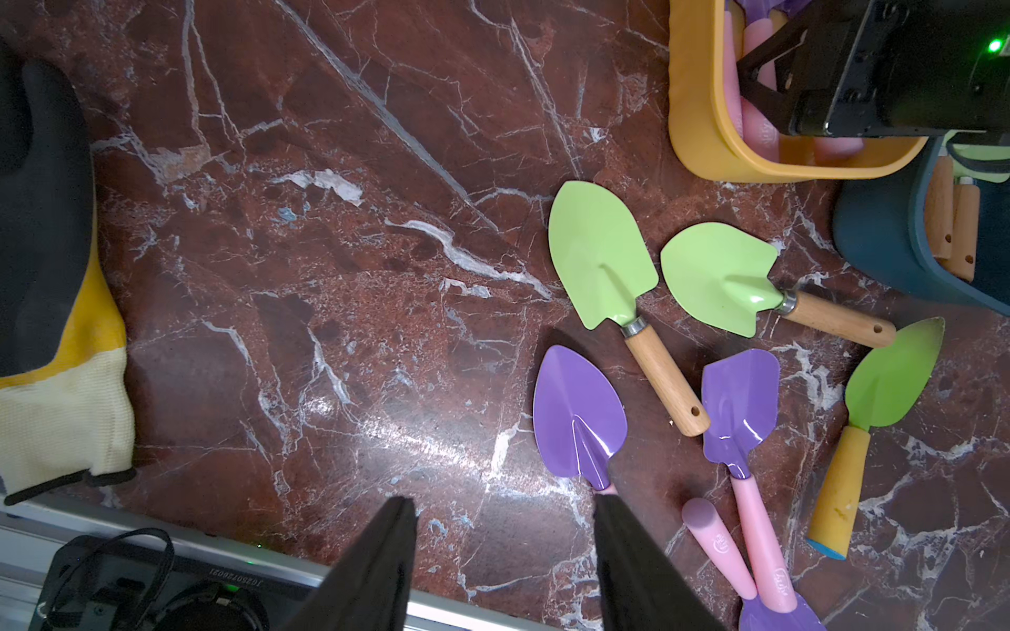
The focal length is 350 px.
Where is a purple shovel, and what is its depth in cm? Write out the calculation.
Position in the image: (578, 414)
Opposite edges: (557, 476), (595, 367)
Size in pixels = sqrt((595 - 557)**2 + (476 - 367)**2) = 115 px
Actual size ~ 8.4 cm
Distance from the camera = focal length * actual size / size in pixels = 350 * 8.4 / 115 = 25.6 cm
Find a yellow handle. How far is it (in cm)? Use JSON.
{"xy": [841, 485], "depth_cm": 29.2}
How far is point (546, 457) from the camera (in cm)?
26.2
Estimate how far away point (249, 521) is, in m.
0.240
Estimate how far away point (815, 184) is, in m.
0.293
